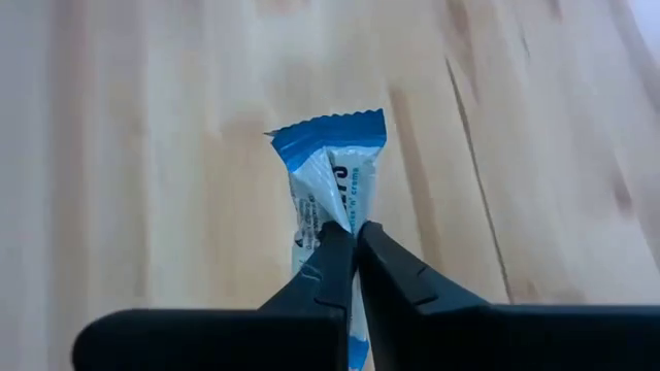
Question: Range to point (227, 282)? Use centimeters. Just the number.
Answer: 21.2

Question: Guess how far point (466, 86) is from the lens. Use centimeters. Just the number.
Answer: 22.7

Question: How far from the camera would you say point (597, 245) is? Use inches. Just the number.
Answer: 7.8

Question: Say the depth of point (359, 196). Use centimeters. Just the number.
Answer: 9.6

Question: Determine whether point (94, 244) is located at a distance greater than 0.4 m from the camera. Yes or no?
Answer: No

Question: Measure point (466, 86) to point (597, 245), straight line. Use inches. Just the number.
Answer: 5.0

